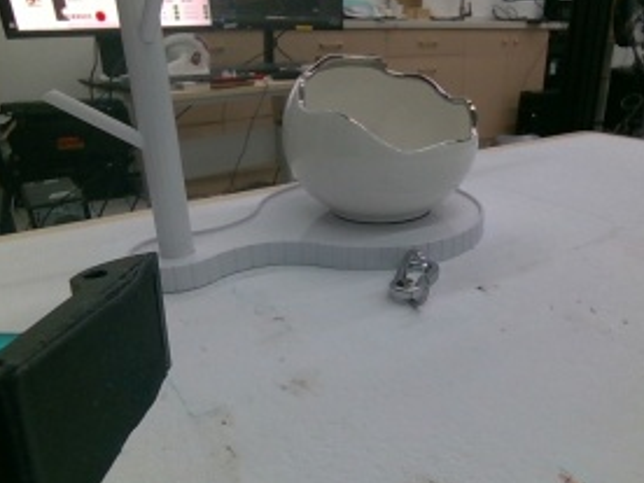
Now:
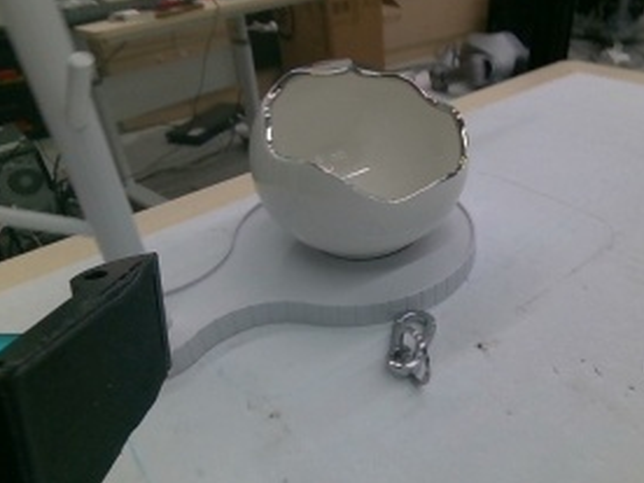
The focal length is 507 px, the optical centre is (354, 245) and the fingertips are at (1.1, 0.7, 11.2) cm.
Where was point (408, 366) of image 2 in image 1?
[409, 290]
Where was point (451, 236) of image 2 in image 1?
[460, 212]
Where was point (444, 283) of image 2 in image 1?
[451, 241]
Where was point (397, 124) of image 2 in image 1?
[416, 117]
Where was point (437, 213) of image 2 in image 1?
[447, 179]
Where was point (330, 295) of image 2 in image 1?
[343, 241]
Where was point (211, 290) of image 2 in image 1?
[234, 234]
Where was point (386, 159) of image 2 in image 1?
[403, 133]
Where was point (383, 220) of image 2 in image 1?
[398, 175]
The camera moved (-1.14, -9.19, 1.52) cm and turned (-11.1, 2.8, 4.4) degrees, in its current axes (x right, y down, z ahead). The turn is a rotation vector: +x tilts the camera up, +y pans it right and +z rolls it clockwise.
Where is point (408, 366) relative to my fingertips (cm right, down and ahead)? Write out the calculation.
In image 1: (409, 290)
Lens distortion: small
Corrected for the turn = (409, 290) rotated by (11.1, -2.8, -4.4) degrees = (384, 188)
Shift in y = 188 - 366 = -178 px
Pixels from centre = 188 - 245 = -57 px
Depth = (focal length · move down - pixels from centre · move ahead) / shift = (507 · (-9.19) - (-57) · 1.52) / (-178) = (-4659.33 - (-86.64)) / (-178) = -4572.69 / (-178) = 25.7 cm
Right of the camera = (x - centre x) · depth / focal length = (408 - 354) · 25.7 / 507 = 2.7 cm
Down from the camera = (y - centre y) · depth / focal length = (366 - 245) · 25.7 / 507 = 6.1 cm
Offset = (right, down, depth) - fingertips = (2.7, 6.1, 25.7) - (1.1, 0.7, 11.2) = (1.6, 5.4, 14.5) cm
Between the fingers? no
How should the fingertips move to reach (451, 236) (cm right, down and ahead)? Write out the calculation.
In image 1: (460, 212)
Lens distortion: small
Corrected for the turn = (460, 212) rotated by (11.1, -2.8, -4.4) degrees = (431, 104)
Shift in y = 104 - 236 = -132 px
Pixels from centre = 104 - 245 = -141 px
Depth = (focal length · move down - pixels from centre · move ahead) / shift = (507 · (-9.19) - (-141) · 1.52) / (-132) = (-4659.33 - (-214.32)) / (-132) = -4445.01 / (-132) = 33.7 cm
Right of the camera = (x - centre x) · depth / focal length = (451 - 354) · 33.7 / 507 = 6.4 cm
Down from the camera = (y - centre y) · depth / focal length = (236 - 245) · 33.7 / 507 = -0.6 cm
Offset = (right, down, depth) - fingertips = (6.4, -0.6, 33.7) - (1.1, 0.7, 11.2) = (5.3, -1.3, 22.5) cm
Between the fingers? no
